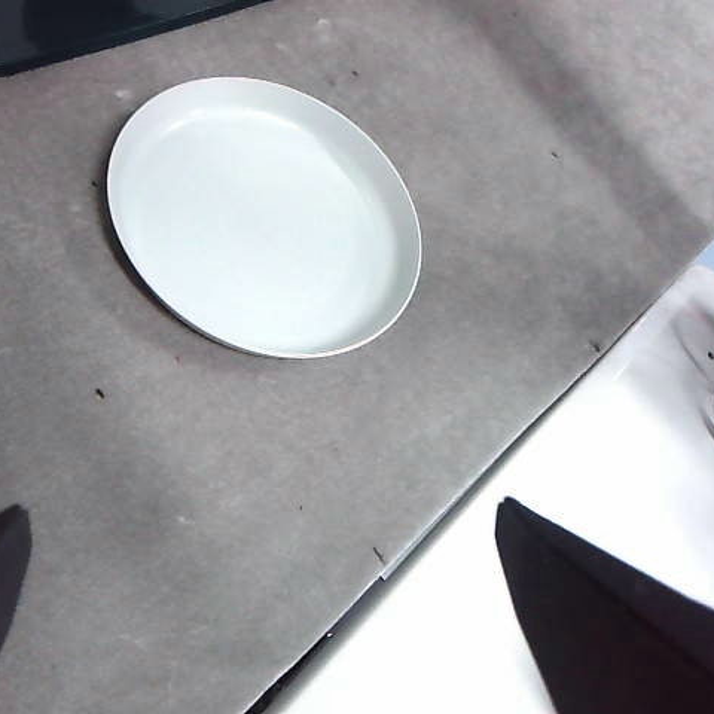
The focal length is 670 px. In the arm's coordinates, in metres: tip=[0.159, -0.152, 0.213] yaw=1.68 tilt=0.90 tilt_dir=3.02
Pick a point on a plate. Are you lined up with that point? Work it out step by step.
Plate: pixel (264, 214)
Where the gripper would land, going straight down: (140, 646)
Gap right in the picture: about 0.049 m
Gap up in the picture: about 0.234 m
Picture right, in the arm's axes = (cos(yaw), sin(yaw)) = (cos(1.68), sin(1.68)) = (-0.109, 0.994)
Picture up, in the arm's axes = (-sin(yaw), cos(yaw)) = (-0.994, -0.109)
Move = gap right * picture right + gap up * picture up = 0.049 * (-0.109, 0.994) + 0.234 * (-0.994, -0.109) = (-0.238, 0.023) m
Target = tip + move = (0.159, -0.152) + (-0.238, 0.023) = (-0.079, -0.129) m
Length of the move = sqrt((-0.238)^2 + 0.023^2) = 0.239 m
Lined up (within 0.02 m)? 0.239 >= 0.02, so no
